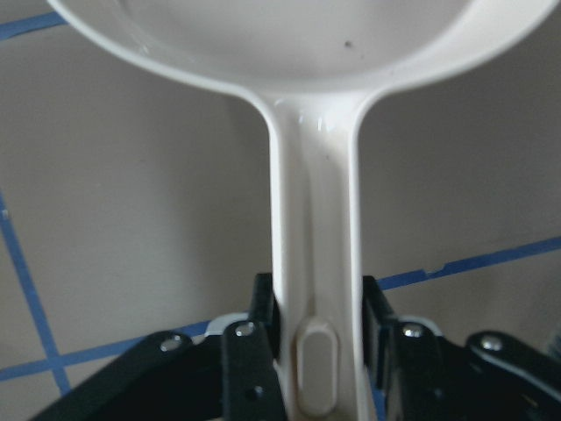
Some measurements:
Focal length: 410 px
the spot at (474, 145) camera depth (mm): 297
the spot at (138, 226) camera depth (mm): 289
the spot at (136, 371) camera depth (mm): 92
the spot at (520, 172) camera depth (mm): 301
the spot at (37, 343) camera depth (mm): 293
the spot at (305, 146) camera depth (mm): 147
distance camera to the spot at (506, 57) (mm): 294
